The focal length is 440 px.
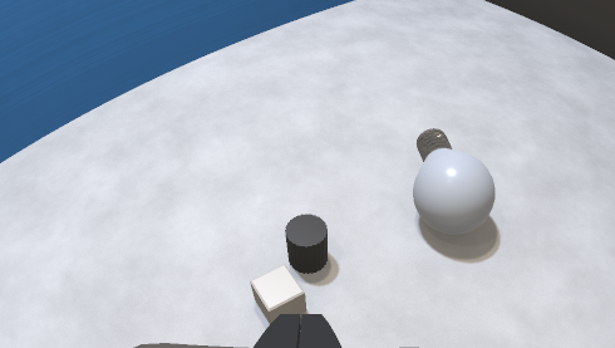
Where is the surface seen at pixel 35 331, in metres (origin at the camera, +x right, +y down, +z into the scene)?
(-0.197, 0.107, 0.258)

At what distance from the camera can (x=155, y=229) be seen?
0.32 metres

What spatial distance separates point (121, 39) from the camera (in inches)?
21.74

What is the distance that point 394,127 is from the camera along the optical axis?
1.331 feet

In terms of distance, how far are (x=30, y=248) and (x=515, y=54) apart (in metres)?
0.59

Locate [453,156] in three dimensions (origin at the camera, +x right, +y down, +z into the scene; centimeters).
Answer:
(9.9, -1.3, 28.5)

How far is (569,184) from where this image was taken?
0.34 m

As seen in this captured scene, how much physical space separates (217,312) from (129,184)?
0.514 feet

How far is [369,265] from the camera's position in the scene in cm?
29.3

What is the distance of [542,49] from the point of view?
21.31 inches

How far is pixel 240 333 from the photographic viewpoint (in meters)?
0.26

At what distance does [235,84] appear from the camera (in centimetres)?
47.2

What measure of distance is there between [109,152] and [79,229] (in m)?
0.10
